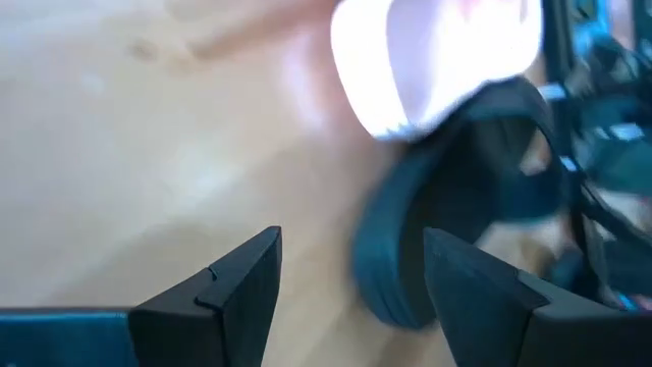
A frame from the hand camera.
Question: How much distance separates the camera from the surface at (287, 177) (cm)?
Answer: about 15.0 centimetres

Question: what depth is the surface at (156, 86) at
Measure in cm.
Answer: about 11.4 centimetres

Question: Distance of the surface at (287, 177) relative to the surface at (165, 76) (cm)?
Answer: about 6.3 centimetres

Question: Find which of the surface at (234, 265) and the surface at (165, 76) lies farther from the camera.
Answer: the surface at (165, 76)

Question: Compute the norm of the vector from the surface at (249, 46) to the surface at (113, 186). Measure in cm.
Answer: about 7.6 centimetres

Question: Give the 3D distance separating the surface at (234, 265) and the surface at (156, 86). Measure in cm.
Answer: about 7.5 centimetres

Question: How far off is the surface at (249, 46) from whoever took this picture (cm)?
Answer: about 13.7 centimetres

